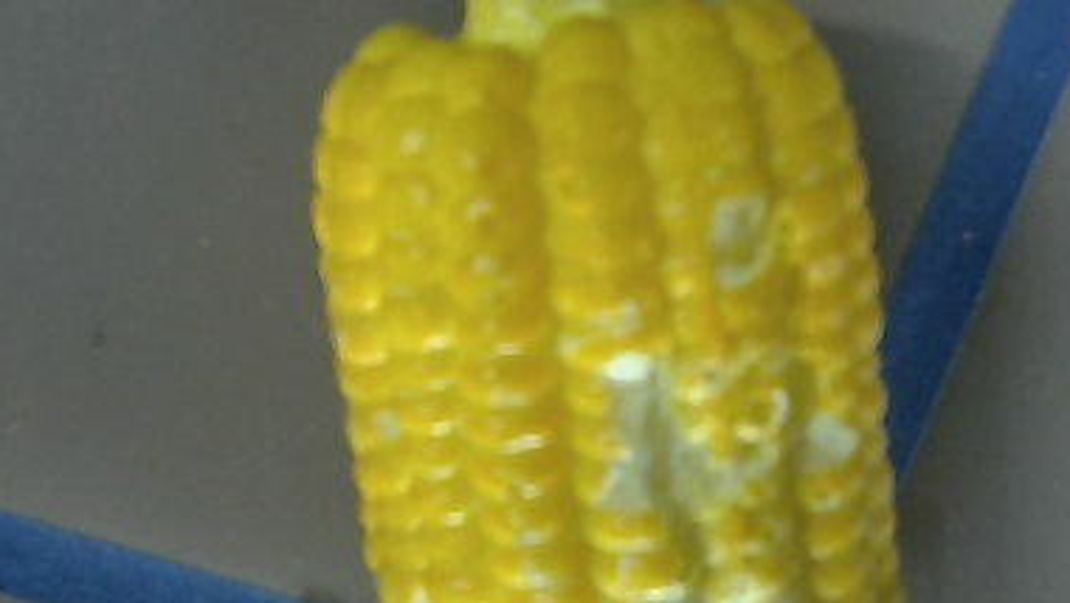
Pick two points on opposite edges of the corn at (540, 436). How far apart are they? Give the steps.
True span ≈ 4.9 cm
Edges: (353, 451), (883, 411)
Span in pixels = √((883 - 353)² + (451 - 411)²) = 532 px
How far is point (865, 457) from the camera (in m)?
0.12
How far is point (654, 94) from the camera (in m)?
0.11
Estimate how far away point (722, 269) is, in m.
0.10
